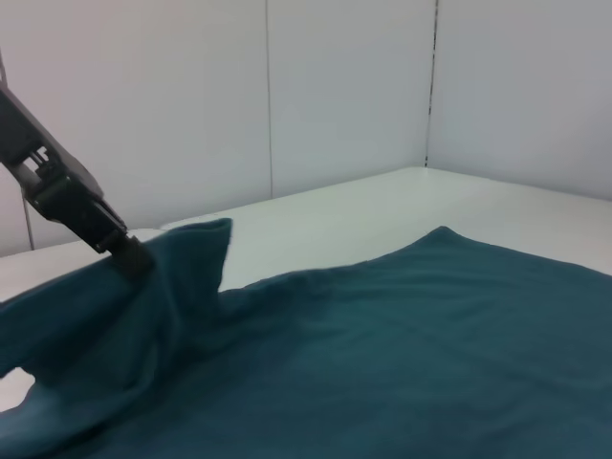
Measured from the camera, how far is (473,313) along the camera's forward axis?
21.37 inches

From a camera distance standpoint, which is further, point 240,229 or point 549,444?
point 240,229

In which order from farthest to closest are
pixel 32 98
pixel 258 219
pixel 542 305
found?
pixel 258 219
pixel 32 98
pixel 542 305

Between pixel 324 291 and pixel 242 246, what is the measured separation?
0.184 metres

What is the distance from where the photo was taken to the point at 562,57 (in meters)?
0.925

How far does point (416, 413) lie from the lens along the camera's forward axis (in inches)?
15.70

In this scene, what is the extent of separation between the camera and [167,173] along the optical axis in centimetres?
84.4

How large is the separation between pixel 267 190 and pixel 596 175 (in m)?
0.523

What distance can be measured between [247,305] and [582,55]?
2.261 feet

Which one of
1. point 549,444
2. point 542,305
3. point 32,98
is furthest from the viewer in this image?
point 32,98

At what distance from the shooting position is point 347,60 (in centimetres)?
100.1

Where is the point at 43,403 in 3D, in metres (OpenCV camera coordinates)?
(-0.181, 0.117, 0.396)

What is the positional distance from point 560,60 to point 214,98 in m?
0.549

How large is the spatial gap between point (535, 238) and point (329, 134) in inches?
16.34

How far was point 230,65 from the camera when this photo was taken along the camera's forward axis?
0.863 meters

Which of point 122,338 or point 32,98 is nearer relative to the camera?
point 122,338

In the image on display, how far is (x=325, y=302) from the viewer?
563 mm

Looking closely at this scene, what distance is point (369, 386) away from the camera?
16.93 inches

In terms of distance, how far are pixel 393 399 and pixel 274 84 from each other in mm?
629

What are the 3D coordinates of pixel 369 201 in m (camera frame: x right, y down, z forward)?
(0.095, -0.049, 0.941)

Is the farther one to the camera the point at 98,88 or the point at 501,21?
the point at 501,21

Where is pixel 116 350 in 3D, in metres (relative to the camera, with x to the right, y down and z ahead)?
(-0.138, 0.085, 0.414)

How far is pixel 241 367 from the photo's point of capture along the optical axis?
450mm
